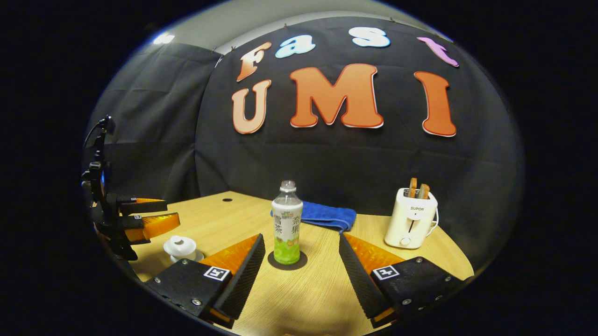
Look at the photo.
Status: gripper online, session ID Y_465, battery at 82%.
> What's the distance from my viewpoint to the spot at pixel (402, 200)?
~31.6 cm
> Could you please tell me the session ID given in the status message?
The session ID is Y_465.
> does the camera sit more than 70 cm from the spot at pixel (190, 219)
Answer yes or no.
no
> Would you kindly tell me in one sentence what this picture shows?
It shows a gripper's view of a wooden table with several household items on it, in front of a black backdrop decorated with large letters.
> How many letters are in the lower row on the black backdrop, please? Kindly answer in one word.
Three
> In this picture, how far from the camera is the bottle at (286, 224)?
~25.6 cm
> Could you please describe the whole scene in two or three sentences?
A bottle with a green lower part stands on a wooden table between two gripper fingers, with a folded blue cloth behind it and a white toaster to the right. A small white object sits to the left, near another black and orange device. Behind the table, colourful letters spelling "Fast UMI" are fixed to a black curtain.
